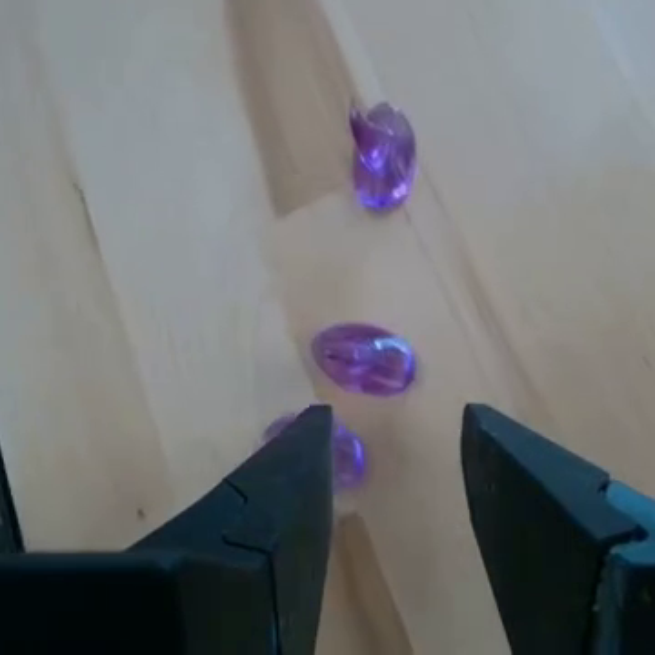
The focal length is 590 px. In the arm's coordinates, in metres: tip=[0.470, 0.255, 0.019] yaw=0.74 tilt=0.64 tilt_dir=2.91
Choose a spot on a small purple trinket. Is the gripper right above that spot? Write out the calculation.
Small purple trinket: pixel (381, 126)
Going straight down, the gripper lands at: (431, 428)
Offset right in the image ~ -0.009 m
Offset up in the image ~ 0.069 m
Image right, in the arm's axes = (cos(yaw), sin(yaw)) = (cos(0.74), sin(0.74)) = (0.738, 0.674)
Image up, in the arm's axes = (-sin(yaw), cos(yaw)) = (-0.674, 0.738)
Move = offset right * image right + offset up * image up = -0.009 * (0.738, 0.674) + 0.069 * (-0.674, 0.738) = (-0.053, 0.045) m
New position = tip + move = (0.470, 0.255) + (-0.053, 0.045) = (0.417, 0.300) m
Length of the move = sqrt((-0.053)**2 + 0.045**2) = 0.070 m
Lined up (within 0.02 m)? 0.070 >= 0.02, so no
